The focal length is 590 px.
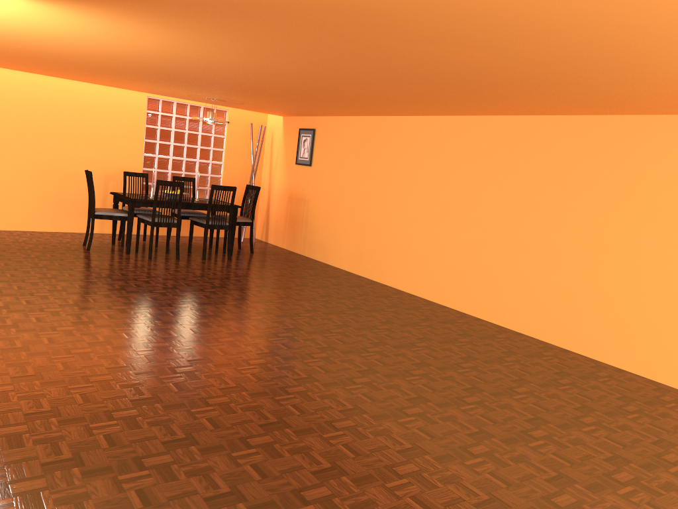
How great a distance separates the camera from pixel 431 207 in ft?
18.2

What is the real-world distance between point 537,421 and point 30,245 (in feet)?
16.8

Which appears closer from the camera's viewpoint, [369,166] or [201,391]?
[201,391]

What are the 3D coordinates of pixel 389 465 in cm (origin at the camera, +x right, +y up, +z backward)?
(20, -83, -230)

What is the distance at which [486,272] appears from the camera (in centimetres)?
500

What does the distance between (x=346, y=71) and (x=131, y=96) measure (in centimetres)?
437

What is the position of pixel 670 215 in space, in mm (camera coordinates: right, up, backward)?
(2134, 249, -3780)

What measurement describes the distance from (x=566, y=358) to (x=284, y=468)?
2635 millimetres

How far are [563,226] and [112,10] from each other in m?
3.34

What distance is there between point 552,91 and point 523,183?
132cm

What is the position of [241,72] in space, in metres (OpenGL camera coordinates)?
(-0.70, 1.30, -4.21)

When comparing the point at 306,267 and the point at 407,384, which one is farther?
the point at 306,267

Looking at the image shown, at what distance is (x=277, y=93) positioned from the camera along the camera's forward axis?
17.3 ft

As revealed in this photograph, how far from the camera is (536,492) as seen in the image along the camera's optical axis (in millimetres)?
2236

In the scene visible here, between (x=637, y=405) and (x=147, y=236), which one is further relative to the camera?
(x=147, y=236)

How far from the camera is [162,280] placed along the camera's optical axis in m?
5.05

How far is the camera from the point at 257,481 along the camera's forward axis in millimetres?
2076

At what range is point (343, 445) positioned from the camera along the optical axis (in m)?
2.43

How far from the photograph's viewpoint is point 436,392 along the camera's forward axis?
10.4ft

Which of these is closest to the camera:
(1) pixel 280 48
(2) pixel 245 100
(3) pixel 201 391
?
(3) pixel 201 391

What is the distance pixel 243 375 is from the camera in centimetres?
307

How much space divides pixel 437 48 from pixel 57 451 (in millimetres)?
2282

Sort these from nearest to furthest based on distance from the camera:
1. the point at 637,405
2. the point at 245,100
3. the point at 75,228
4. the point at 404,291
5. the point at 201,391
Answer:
the point at 201,391, the point at 637,405, the point at 404,291, the point at 245,100, the point at 75,228
